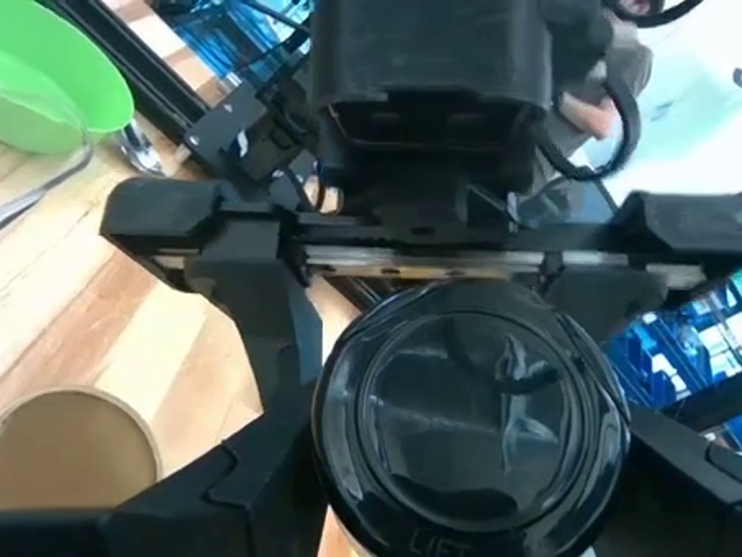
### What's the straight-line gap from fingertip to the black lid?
4 centimetres

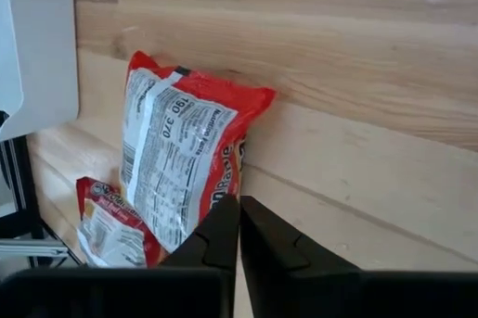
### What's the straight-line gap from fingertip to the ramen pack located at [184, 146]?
7 centimetres

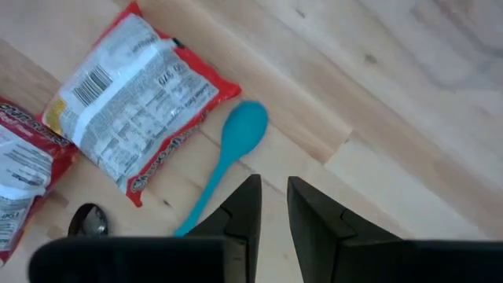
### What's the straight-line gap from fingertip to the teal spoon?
13 centimetres

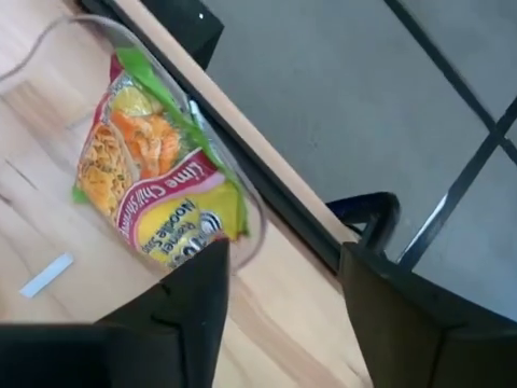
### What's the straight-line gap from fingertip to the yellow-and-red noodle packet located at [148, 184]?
13 centimetres

